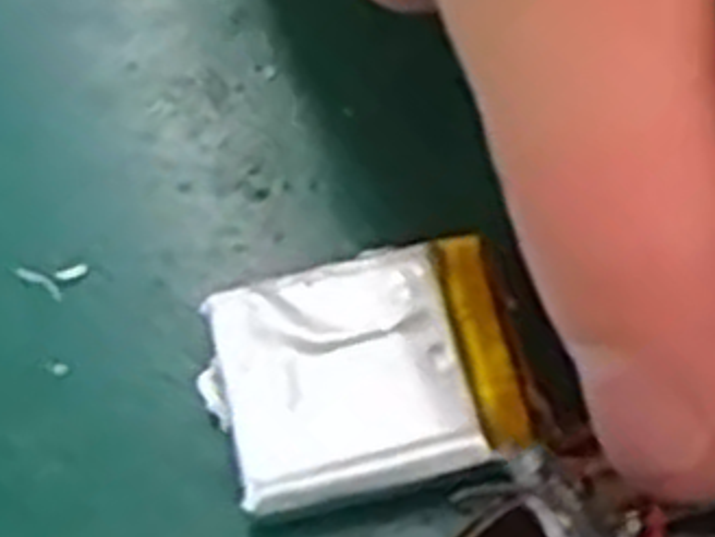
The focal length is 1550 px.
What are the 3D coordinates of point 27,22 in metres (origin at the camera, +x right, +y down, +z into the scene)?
(-0.029, -0.022, 0.144)

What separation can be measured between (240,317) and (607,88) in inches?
1.57

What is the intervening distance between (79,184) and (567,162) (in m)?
0.055

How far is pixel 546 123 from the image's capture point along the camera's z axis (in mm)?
89

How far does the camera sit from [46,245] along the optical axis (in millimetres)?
128

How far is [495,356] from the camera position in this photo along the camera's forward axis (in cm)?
11.4

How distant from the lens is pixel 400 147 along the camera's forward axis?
132 millimetres

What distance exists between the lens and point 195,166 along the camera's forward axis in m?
0.131

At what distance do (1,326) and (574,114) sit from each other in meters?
0.055

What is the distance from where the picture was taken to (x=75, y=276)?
12.5 centimetres

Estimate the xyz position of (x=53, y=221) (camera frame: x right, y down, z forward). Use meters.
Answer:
(-0.025, -0.004, 0.129)

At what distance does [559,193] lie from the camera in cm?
9.0

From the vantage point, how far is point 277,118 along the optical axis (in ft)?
0.437

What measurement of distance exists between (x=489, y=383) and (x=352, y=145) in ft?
0.095

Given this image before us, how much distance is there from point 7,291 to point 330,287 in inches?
1.05

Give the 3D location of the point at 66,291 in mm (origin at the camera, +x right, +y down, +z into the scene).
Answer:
(-23, 2, 125)

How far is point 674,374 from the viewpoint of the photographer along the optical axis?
0.296ft
